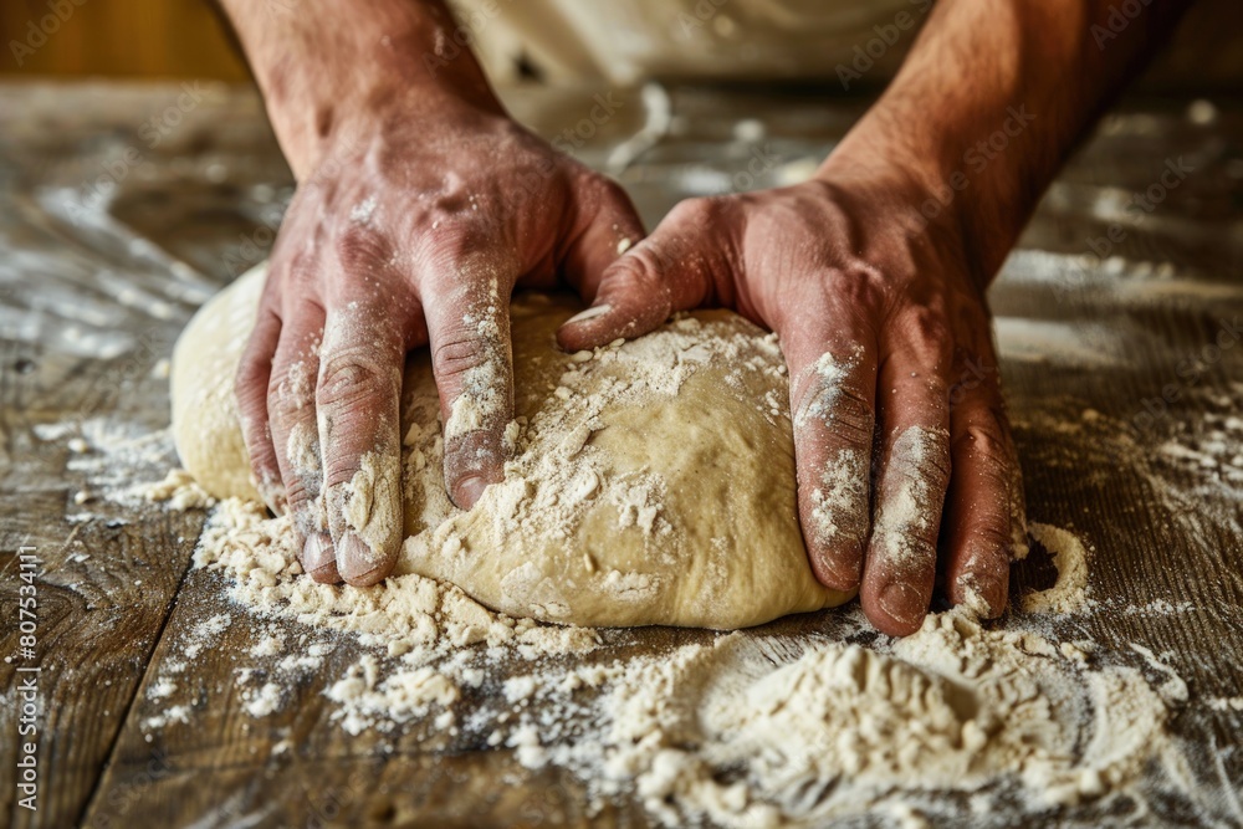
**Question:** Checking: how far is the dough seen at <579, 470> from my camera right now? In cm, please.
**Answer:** 63.8

